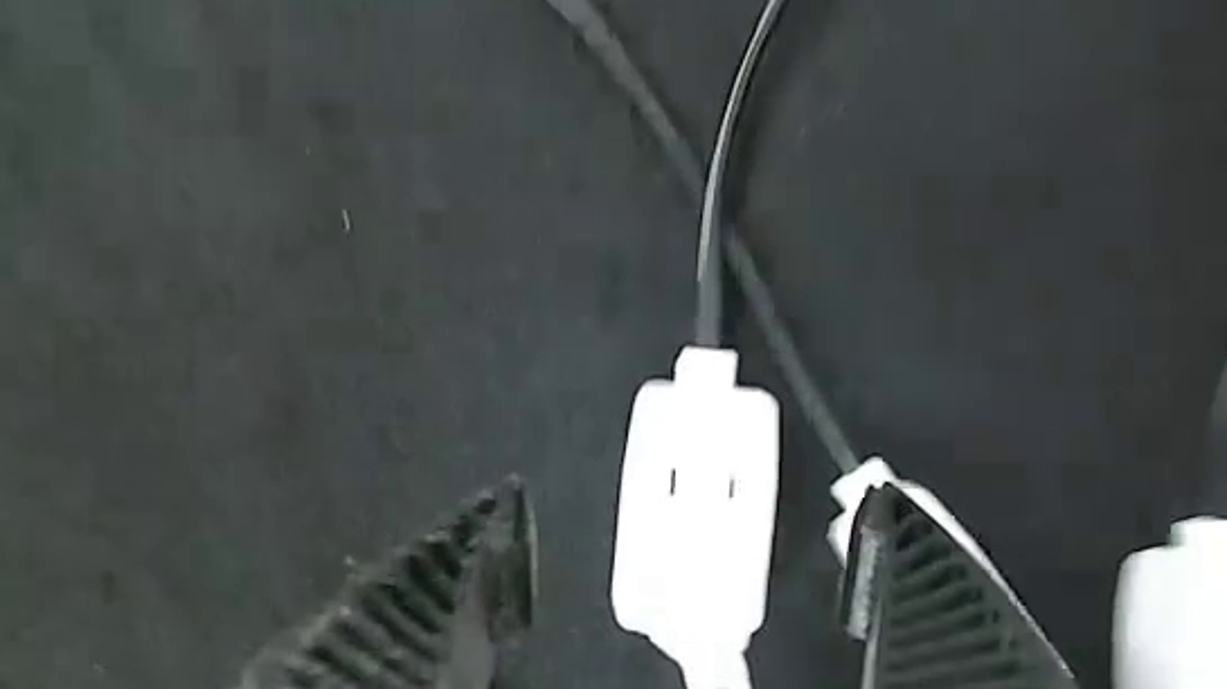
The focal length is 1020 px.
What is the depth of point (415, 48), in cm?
21.7
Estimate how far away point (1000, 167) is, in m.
0.220
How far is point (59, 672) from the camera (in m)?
0.223
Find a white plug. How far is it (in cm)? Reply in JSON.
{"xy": [703, 444], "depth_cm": 20.2}
